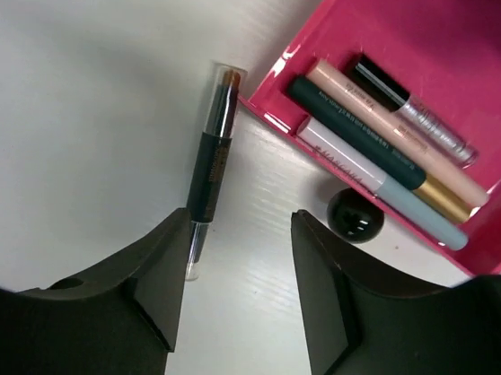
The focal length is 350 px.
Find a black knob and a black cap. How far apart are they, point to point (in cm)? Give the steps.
Black knob: pixel (355, 218), depth ≈ 18.4 cm
Black cap: pixel (371, 78), depth ≈ 17.9 cm
Difference across the image ≈ 7.2 cm
Depth difference = 18.4 - 17.9 = 0.5 cm
Straight-line distance = √(difference across the image² + depth difference²) = √(7.2² + 0.5²) = 7.2 cm
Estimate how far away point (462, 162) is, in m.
0.20
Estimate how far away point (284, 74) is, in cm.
18.5
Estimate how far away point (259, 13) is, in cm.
18.6
